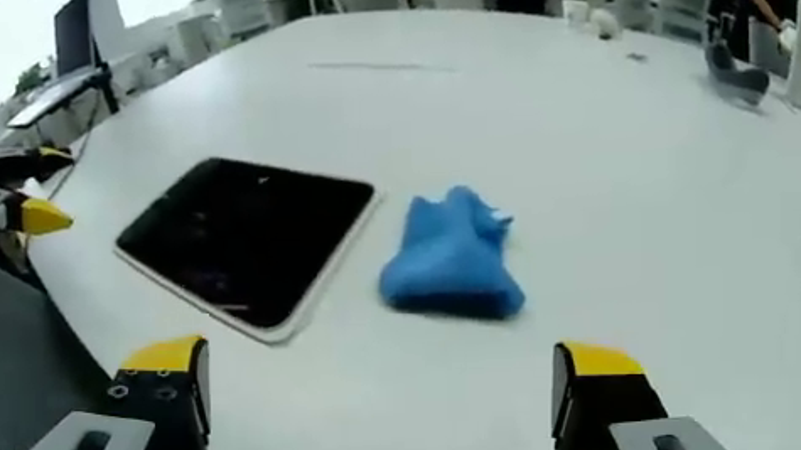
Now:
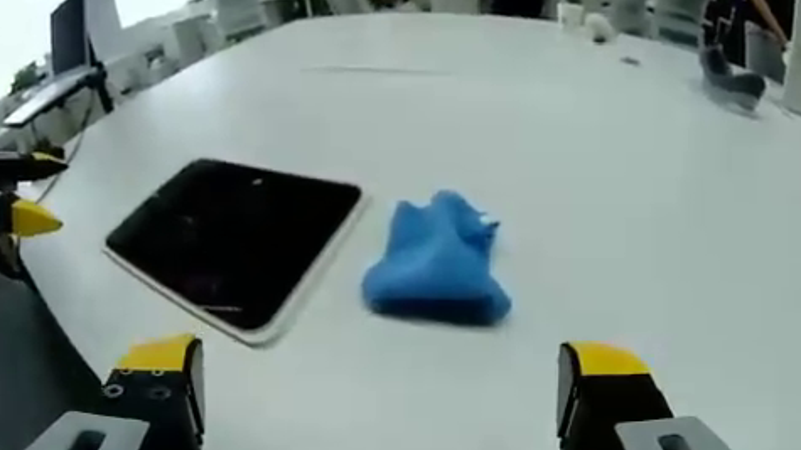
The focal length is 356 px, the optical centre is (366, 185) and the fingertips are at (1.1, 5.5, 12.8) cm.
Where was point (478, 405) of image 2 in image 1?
[492, 398]
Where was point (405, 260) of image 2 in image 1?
[421, 255]
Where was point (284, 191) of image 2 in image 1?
[294, 189]
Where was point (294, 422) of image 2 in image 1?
[308, 418]
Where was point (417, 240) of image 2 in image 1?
[432, 235]
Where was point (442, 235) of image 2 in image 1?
[457, 230]
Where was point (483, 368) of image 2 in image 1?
[497, 362]
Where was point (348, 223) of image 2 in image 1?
[361, 219]
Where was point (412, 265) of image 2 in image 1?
[428, 260]
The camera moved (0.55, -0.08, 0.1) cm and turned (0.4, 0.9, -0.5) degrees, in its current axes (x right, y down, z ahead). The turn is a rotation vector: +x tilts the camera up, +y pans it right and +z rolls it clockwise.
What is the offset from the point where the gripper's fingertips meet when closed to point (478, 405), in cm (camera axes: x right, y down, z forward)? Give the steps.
In image 1: (492, 398)
Lens distortion: too large to triangulate
Estimated depth: about 15.3 cm
Right of the camera: about 5.8 cm
Down from the camera: about 11.4 cm
From the fingertips = (right, down, depth) - fingertips = (5.8, 11.4, 15.3) - (1.1, 5.5, 12.8) = (4.7, 5.9, 2.5) cm
Between the fingers? no
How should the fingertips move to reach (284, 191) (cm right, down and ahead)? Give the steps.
In image 1: (294, 189)
Lens distortion: small
With the camera's turn undone = (294, 189) rotated by (-0.4, -0.9, 0.5) degrees = (288, 191)
Parallax in x = 288 - 284 = 4 px, too small to triangulate
Estimated depth: about 32.1 cm
Right of the camera = (x - centre x) * depth / focal length = (284 - 366) * 32.1 / 356 = -7.4 cm
Down from the camera = (y - centre y) * depth / focal length = (191 - 185) * 32.1 / 356 = 0.5 cm
From the fingertips = (right, down, depth) - fingertips = (-7.4, 0.5, 32.1) - (1.1, 5.5, 12.8) = (-8.5, -5.0, 19.3) cm
Between the fingers? no
